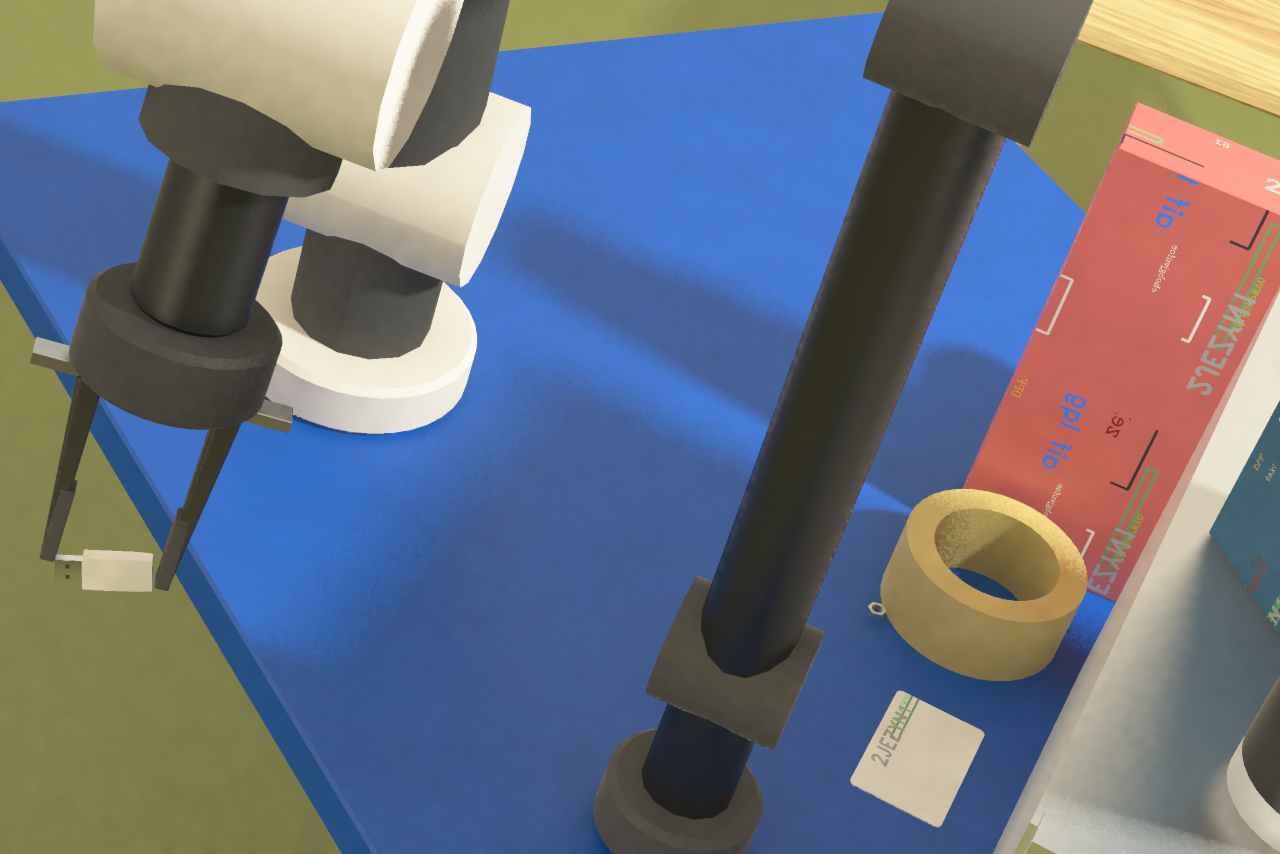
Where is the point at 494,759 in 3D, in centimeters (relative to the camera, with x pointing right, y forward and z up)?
(-7.5, 139.5, -17.1)

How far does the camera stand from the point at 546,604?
4.901 ft

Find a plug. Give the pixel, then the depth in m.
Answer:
[106, 570], 1.186 m

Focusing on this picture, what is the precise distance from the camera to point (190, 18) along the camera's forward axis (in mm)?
1024

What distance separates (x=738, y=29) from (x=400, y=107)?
3.250 ft

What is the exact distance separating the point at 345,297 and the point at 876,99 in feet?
1.977

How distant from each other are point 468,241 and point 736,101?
1.684 ft

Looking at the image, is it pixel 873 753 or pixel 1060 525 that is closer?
pixel 873 753

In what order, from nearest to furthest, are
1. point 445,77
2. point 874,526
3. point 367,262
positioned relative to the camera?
point 445,77 < point 367,262 < point 874,526

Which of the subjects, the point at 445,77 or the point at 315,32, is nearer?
the point at 315,32

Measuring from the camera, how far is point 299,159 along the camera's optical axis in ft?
3.497

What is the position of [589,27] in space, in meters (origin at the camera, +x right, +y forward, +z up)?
(-0.059, 3.157, 0.466)

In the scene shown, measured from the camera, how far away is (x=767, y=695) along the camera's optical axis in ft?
4.207

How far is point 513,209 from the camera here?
177.2cm

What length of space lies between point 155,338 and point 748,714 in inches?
14.04

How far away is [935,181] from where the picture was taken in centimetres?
104.3

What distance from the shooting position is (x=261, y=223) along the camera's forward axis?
1.094 metres

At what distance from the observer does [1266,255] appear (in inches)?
57.74

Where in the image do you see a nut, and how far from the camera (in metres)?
[878, 612], 1.561 metres
